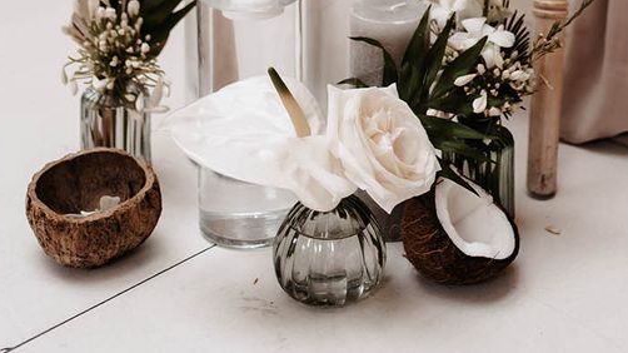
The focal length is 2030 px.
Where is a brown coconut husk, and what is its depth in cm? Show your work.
Location: (86, 194)
Endpoints: (29, 224), (159, 188)
Size in pixels = sqrt((159 - 29)**2 + (224 - 188)**2) = 135 px
Physical size ~ 11.3 cm
Depth = focal length * physical size / size in pixels = 2030 * 11.3 / 135 = 169.9 cm
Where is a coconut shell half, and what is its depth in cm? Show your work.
Location: (443, 248)
Endpoints: (402, 220), (497, 276)
Size in pixels = sqrt((497 - 402)**2 + (276 - 220)**2) = 110 px
Physical size ~ 9.0 cm
Depth = focal length * physical size / size in pixels = 2030 * 9.0 / 110 = 166.1 cm
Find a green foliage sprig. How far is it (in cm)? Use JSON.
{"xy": [131, 14], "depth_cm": 178.7}
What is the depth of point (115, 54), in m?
1.779
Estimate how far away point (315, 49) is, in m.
1.873
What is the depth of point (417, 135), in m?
1.624
